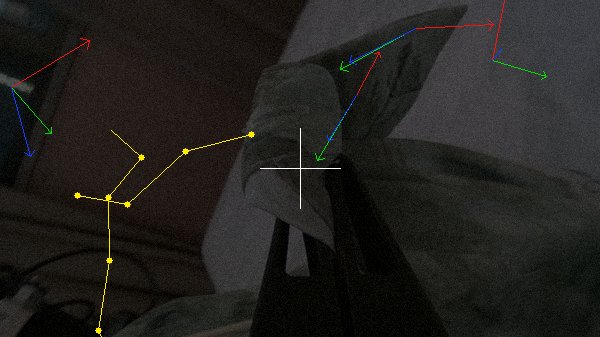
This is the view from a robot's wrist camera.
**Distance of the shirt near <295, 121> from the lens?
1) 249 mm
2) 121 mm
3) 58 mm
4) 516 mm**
2)

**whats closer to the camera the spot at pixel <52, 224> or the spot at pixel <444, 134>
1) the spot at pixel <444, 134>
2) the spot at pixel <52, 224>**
1)

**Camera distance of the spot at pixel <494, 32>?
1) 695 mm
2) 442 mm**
2)

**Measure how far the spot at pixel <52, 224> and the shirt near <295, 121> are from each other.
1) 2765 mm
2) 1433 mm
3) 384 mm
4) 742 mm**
2)

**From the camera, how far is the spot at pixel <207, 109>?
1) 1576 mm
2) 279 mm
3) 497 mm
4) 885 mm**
1)

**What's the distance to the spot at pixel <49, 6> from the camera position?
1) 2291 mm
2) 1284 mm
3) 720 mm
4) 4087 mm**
2)

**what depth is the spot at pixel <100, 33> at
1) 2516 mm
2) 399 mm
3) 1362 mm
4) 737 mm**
3)

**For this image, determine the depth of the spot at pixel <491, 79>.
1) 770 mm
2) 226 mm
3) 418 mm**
3)

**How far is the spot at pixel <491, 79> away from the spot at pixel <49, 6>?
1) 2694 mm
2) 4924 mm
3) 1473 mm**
3)

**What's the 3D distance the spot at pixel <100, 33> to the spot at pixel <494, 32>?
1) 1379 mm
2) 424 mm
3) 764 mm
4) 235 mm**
1)

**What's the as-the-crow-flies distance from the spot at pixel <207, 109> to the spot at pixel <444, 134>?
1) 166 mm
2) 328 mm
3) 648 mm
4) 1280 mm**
4)

